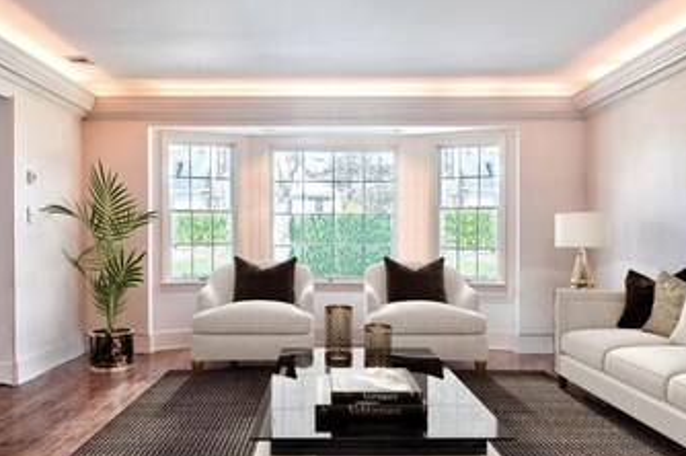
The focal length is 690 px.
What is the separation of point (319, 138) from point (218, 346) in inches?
105

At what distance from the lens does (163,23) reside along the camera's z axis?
449 cm

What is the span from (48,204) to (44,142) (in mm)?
520

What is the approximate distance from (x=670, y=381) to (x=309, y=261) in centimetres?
437

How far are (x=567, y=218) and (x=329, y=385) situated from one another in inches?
121

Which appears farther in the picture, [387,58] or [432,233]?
[432,233]

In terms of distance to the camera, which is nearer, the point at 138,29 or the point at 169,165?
the point at 138,29

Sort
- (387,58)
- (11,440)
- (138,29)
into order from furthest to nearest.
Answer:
(387,58) → (138,29) → (11,440)

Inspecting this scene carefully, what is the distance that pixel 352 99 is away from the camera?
21.3 feet

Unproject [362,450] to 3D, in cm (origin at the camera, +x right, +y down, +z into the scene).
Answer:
(7, 87, 275)

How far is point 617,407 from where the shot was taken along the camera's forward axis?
13.4ft

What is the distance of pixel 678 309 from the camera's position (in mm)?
4347

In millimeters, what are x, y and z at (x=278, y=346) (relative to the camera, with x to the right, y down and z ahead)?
(-523, 938, 5535)

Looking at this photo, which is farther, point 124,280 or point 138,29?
point 124,280

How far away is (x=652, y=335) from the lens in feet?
14.5

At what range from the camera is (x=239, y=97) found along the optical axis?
21.3 feet

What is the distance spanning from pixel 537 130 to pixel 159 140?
3.73 metres

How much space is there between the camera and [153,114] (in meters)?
6.51

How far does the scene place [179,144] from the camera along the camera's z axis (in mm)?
6991

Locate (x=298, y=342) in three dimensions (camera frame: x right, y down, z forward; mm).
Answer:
(-360, 909, 5561)

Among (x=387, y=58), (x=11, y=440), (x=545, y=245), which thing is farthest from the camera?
(x=545, y=245)

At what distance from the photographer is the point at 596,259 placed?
644 centimetres

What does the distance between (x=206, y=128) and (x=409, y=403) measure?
14.8ft
